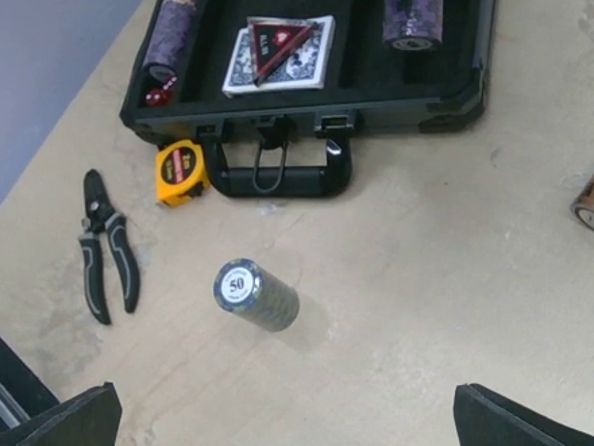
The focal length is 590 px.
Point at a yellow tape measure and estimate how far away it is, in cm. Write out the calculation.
Pixel: (178, 166)
Opposite edges: (173, 143), (185, 202)
Apparent size = sqrt((185 - 173)**2 + (202 - 143)**2) = 60 px
Physical size ~ 5.9 cm
Distance from the camera = focal length * physical size / apparent size = 590 * 5.9 / 60 = 58.0 cm
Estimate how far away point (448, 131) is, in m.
0.459
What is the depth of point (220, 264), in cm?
51.5
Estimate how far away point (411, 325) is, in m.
0.426
